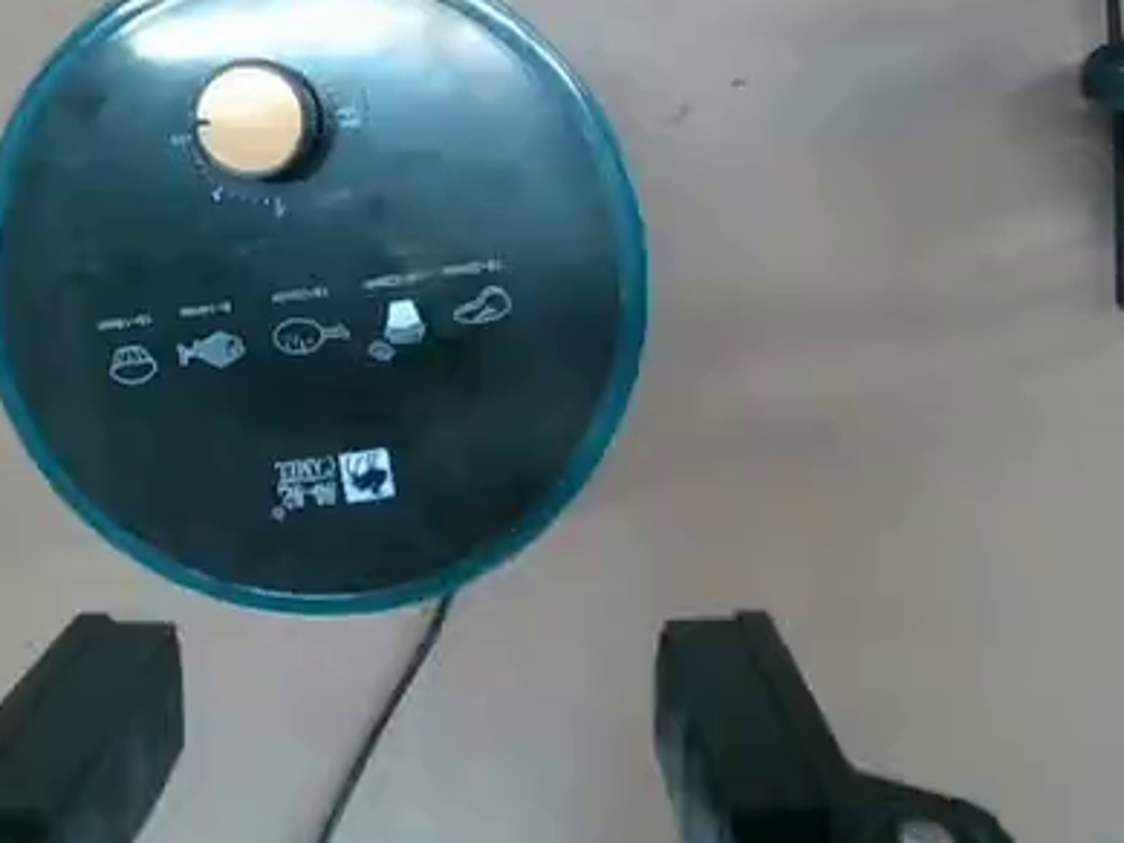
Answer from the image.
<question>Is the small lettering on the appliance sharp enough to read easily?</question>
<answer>No, the image is soft and blurry, so most of the small lettering is hard to read.</answer>
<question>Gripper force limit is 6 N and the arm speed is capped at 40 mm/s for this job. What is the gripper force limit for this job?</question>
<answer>6 N</answer>
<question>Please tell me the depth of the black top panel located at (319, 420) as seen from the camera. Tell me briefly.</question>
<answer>Approximately 34.7 cm.</answer>
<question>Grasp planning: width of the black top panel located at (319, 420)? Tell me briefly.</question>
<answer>Around 20.9 cm across.</answer>
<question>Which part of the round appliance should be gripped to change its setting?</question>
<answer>The round dial knob</answer>
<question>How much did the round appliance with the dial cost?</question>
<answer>Can't tell from the photo</answer>
